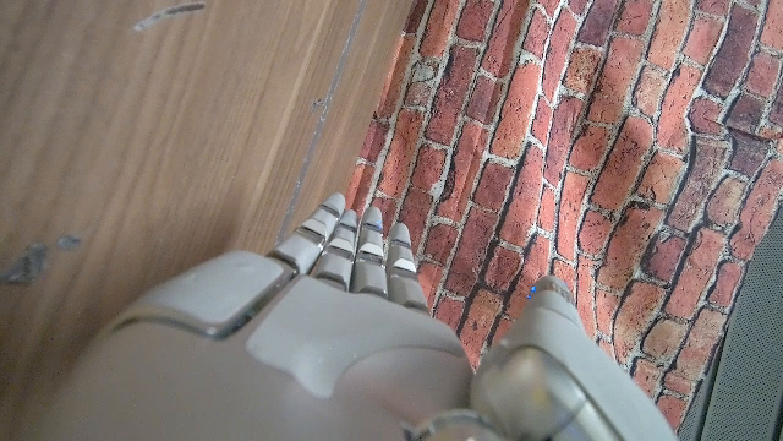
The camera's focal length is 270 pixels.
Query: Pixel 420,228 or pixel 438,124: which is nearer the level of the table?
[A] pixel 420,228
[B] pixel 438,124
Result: [B]
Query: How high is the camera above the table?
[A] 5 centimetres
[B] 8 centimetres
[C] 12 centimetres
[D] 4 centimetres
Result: [C]
